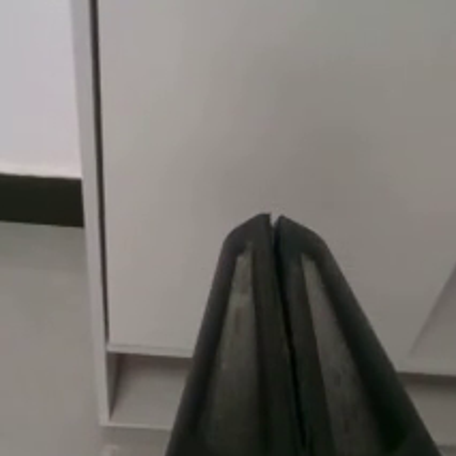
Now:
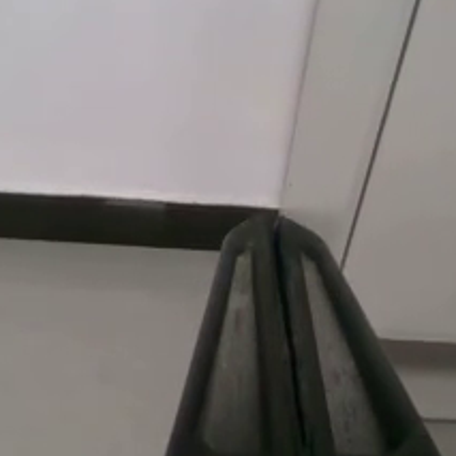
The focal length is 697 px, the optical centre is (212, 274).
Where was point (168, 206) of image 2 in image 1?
out of view
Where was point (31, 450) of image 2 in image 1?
out of view
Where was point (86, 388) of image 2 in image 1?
out of view
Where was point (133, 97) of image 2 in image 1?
out of view
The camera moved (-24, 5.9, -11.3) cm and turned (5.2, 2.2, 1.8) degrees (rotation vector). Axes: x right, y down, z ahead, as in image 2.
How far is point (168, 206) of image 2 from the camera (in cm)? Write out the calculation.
Match in image 1: out of view, so can't triangulate
Depth: about 94.7 cm
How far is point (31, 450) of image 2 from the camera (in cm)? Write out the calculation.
Match in image 1: out of view, so can't triangulate
Depth: about 76.3 cm
